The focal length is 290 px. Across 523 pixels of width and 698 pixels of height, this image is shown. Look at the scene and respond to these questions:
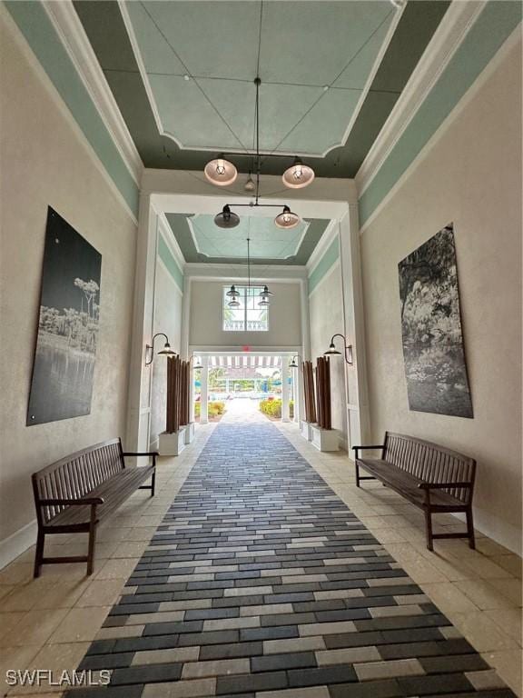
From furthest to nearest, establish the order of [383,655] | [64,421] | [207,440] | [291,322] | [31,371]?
[291,322] → [207,440] → [64,421] → [31,371] → [383,655]

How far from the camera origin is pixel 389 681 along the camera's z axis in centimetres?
143

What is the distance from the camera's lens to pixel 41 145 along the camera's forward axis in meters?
2.75

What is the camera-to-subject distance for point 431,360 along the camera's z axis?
344 centimetres

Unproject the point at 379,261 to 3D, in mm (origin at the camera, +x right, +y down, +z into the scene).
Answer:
(1977, -1462, 4875)

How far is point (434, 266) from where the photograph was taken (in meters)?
3.42

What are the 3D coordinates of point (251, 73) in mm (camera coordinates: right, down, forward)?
(-132, -3489, 3699)

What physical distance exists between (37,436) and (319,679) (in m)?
2.80

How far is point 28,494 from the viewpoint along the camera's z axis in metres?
2.64

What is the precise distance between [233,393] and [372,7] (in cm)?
2009

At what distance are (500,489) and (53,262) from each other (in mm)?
4665

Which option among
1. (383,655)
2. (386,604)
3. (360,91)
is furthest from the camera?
(360,91)

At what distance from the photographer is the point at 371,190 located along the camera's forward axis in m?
5.18

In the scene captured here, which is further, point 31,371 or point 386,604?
point 31,371

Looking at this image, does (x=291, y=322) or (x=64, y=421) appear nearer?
(x=64, y=421)

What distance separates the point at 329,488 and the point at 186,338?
6.40 metres

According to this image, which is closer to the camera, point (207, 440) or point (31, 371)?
point (31, 371)

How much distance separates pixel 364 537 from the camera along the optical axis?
2.75 meters

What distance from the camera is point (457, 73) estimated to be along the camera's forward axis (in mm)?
3141

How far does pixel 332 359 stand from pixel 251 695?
21.2 ft

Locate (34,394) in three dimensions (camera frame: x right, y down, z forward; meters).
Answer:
(-2.05, 0.41, 2.63)

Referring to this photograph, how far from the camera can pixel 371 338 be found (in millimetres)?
5219

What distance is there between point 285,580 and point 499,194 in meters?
3.66
